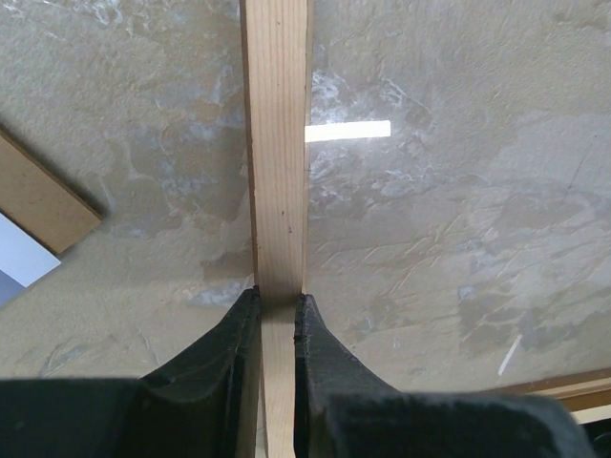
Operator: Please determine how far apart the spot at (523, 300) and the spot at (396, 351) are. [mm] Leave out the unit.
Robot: 67
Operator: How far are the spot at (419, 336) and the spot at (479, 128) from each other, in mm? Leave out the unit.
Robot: 103
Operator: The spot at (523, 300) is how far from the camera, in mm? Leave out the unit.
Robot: 201
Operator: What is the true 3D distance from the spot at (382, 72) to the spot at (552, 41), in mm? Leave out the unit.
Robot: 59
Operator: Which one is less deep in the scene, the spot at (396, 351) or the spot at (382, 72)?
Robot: spot at (382, 72)
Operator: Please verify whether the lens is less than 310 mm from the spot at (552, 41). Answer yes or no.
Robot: yes
